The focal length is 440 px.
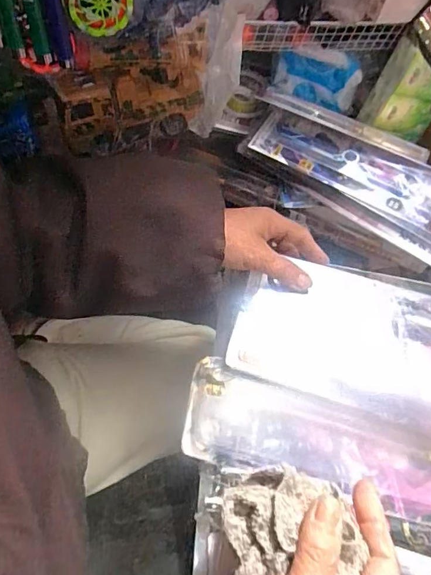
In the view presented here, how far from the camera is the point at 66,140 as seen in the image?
41.1 cm

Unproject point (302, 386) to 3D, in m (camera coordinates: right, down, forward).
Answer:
(0.069, 0.076, 0.399)

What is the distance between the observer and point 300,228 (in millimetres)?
413

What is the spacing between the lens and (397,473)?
1.304 feet

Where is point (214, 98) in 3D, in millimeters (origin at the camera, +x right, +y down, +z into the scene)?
(-3, -238, 514)

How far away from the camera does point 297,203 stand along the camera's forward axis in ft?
1.904

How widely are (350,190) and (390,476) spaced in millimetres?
304

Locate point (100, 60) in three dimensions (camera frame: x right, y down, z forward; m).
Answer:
(-0.106, -0.210, 0.362)

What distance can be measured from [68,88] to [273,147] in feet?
0.923

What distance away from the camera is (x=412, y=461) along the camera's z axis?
400 mm

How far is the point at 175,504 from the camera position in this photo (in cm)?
87.6

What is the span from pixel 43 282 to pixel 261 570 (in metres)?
0.232

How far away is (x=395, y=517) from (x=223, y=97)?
1.465 feet

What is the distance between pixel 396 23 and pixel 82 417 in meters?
0.591

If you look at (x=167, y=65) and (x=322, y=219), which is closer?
(x=167, y=65)

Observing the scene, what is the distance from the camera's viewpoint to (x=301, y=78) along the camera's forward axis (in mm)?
601

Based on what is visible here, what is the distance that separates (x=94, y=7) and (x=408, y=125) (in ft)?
1.551

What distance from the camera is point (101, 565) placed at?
2.627 ft

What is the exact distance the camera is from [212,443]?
0.394 m

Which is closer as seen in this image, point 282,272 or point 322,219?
point 282,272
